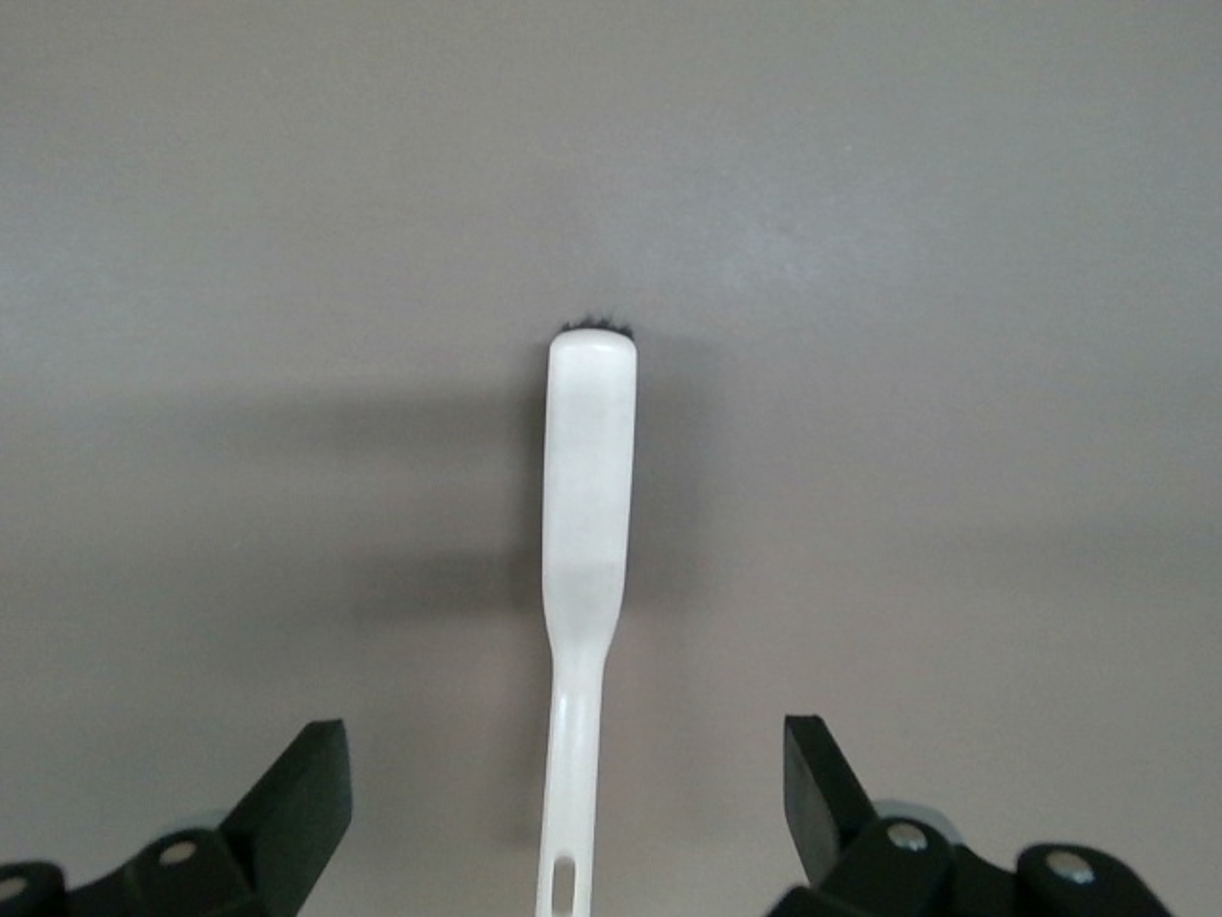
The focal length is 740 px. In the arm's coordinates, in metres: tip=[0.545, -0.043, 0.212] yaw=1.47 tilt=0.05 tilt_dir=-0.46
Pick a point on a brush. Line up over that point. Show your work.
Brush: at (589, 516)
Where the gripper would land: (594, 535)
Offset right in the image ~ -0.003 m
Offset up in the image ~ 0.009 m
Image right, in the arm's axes = (cos(yaw), sin(yaw)) = (cos(1.47), sin(1.47)) = (0.101, 0.995)
Image up, in the arm's axes = (-sin(yaw), cos(yaw)) = (-0.995, 0.101)
Move = offset right * image right + offset up * image up = -0.003 * (0.101, 0.995) + 0.009 * (-0.995, 0.101) = (-0.009, -0.002) m
Target = tip + move = (0.545, -0.043) + (-0.009, -0.002) = (0.536, -0.045) m
Length of the move = sqrt((-0.009)**2 + (-0.002)**2) = 0.009 m
Lined up before moving (within 0.02 m)? 0.009 < 0.02, so yes
